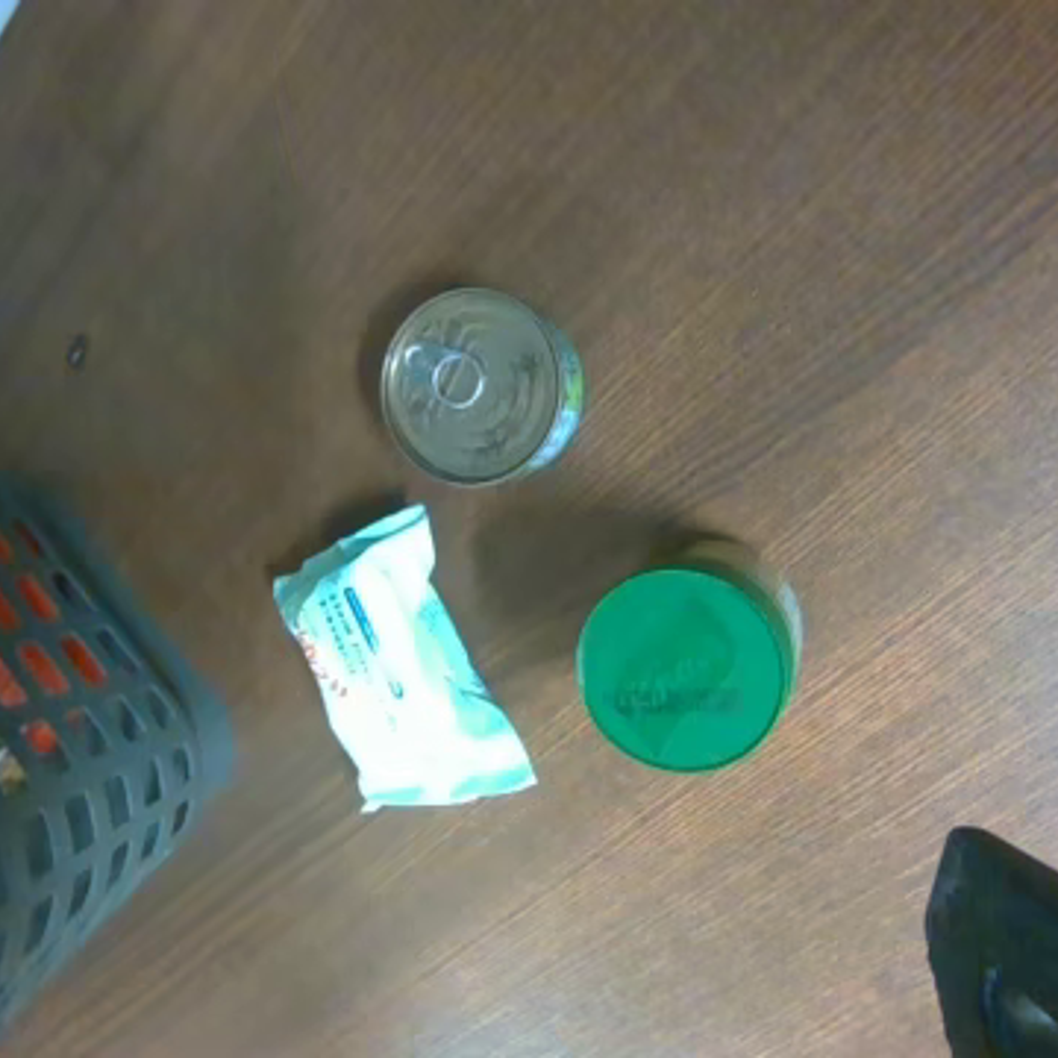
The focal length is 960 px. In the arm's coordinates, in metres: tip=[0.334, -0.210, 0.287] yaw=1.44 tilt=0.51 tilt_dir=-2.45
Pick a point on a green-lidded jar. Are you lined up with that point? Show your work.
Green-lidded jar: pixel (692, 630)
Where the gripper would land: (720, 581)
Error right in the image: about -0.008 m
Error up in the image: about -0.015 m
Image right, in the arm's axes = (cos(yaw), sin(yaw)) = (cos(1.44), sin(1.44)) = (0.130, 0.991)
Image up, in the arm's axes = (-sin(yaw), cos(yaw)) = (-0.991, 0.130)
Move = error right * image right + error up * image up = -0.008 * (0.130, 0.991) + (-0.015) * (-0.991, 0.130) = (0.014, -0.010) m
Target = tip + move = (0.334, -0.210) + (0.014, -0.010) = (0.348, -0.220) m
Length of the move = sqrt(0.014^2 + (-0.010)^2) = 0.017 m
Lined up (within 0.02 m)? 0.017 < 0.02, so yes
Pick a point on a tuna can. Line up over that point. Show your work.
Tuna can: pixel (483, 377)
Where the gripper would land: (720, 581)
Error right in the image: about -0.096 m
Error up in the image: about 0.067 m
Image right, in the arm's axes = (cos(yaw), sin(yaw)) = (cos(1.44), sin(1.44)) = (0.130, 0.991)
Image up, in the arm's axes = (-sin(yaw), cos(yaw)) = (-0.991, 0.130)
Move = error right * image right + error up * image up = -0.096 * (0.130, 0.991) + 0.067 * (-0.991, 0.130) = (-0.079, -0.086) m
Target = tip + move = (0.334, -0.210) + (-0.079, -0.086) = (0.255, -0.296) m
Length of the move = sqrt((-0.079)^2 + (-0.086)^2) = 0.117 m
Already lined up (within 0.02 m)? 0.117 >= 0.02, so no
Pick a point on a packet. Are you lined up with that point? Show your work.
Packet: pixel (418, 721)
Where the gripper would land: (720, 581)
Error right in the image: about -0.121 m
Error up in the image: about -0.069 m
Image right, in the arm's axes = (cos(yaw), sin(yaw)) = (cos(1.44), sin(1.44)) = (0.130, 0.991)
Image up, in the arm's axes = (-sin(yaw), cos(yaw)) = (-0.991, 0.130)
Move = error right * image right + error up * image up = -0.121 * (0.130, 0.991) + (-0.069) * (-0.991, 0.130) = (0.053, -0.129) m
Target = tip + move = (0.334, -0.210) + (0.053, -0.129) = (0.387, -0.339) m
Length of the move = sqrt(0.053^2 + (-0.129)^2) = 0.139 m
Lined up (within 0.02 m)? 0.139 >= 0.02, so no
